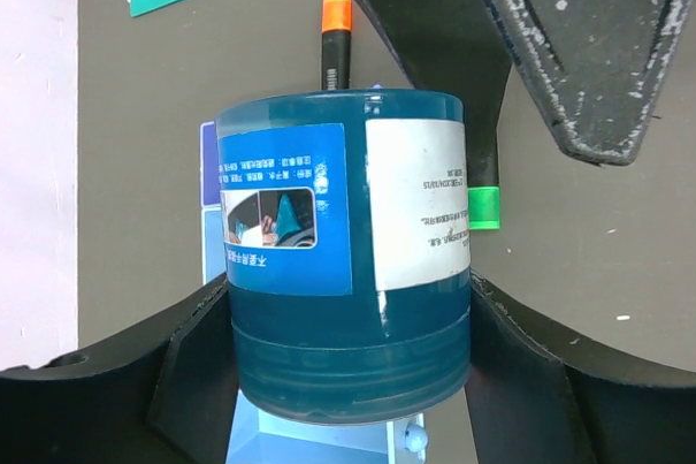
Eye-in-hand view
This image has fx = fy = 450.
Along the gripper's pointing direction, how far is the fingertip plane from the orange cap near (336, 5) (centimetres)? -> 32
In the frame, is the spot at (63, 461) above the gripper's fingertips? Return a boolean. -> False
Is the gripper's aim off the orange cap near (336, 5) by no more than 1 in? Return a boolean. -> False
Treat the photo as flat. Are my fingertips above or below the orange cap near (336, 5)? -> Below
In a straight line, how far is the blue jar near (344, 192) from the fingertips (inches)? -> 2
